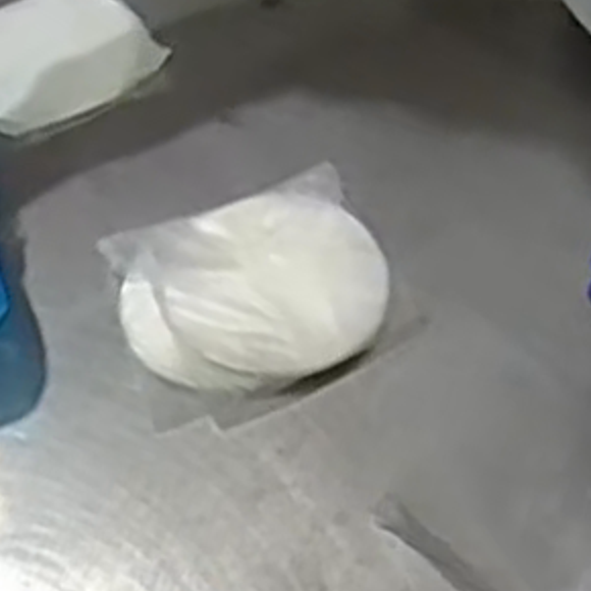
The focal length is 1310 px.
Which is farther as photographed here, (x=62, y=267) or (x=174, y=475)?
(x=62, y=267)

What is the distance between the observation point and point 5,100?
86.7cm

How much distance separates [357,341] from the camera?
2.402ft

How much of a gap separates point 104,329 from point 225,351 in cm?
7.7

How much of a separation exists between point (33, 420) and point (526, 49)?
39.5 cm

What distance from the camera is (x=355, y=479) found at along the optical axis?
2.261 ft

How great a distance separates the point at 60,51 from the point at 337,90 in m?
0.186

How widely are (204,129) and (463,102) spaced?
6.67 inches

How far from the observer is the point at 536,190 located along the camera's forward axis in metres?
0.811

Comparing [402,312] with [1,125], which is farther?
[1,125]

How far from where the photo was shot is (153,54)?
2.844 feet

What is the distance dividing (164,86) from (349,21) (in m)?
0.130

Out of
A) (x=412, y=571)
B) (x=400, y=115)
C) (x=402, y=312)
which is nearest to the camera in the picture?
(x=412, y=571)

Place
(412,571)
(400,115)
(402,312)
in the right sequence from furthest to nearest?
(400,115) > (402,312) > (412,571)

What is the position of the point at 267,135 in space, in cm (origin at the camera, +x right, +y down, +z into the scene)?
(-1.7, -10.2, 83.4)

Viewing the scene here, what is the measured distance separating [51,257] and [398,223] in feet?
0.678

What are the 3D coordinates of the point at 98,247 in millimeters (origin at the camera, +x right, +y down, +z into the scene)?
(-115, -28, 780)

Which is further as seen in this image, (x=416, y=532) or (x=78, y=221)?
(x=78, y=221)

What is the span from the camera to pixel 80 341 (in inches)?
29.72

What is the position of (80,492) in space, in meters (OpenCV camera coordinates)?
(-0.111, 0.102, 0.699)

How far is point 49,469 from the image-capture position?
705 mm

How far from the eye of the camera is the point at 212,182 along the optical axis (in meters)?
0.814

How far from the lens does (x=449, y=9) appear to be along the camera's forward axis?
0.867 m
